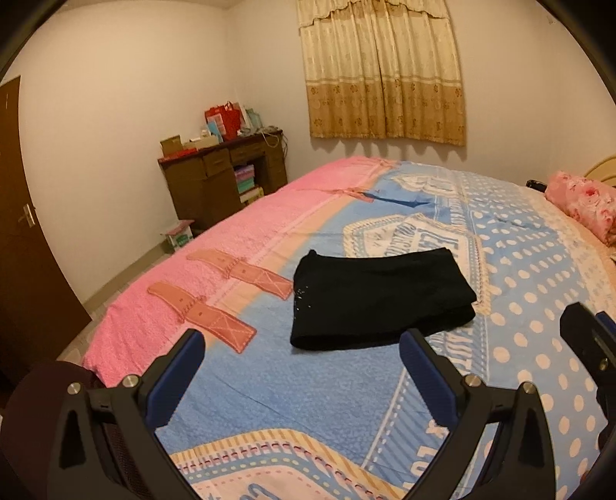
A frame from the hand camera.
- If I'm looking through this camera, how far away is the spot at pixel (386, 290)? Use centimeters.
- 34.8 cm
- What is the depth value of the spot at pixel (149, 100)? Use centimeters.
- 138.4 cm
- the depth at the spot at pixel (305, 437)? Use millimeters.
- 212 mm
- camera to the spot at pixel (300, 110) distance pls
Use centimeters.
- 206.9 cm
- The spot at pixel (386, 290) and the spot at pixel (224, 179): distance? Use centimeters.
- 174.4 cm
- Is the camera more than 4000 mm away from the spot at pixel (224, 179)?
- No
